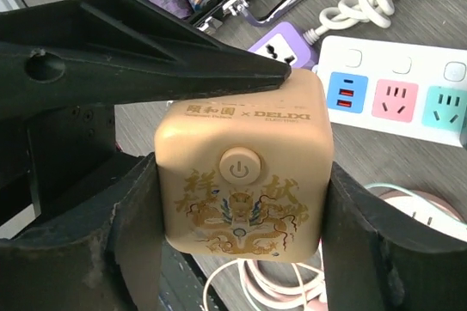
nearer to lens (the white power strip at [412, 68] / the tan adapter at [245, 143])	the tan adapter
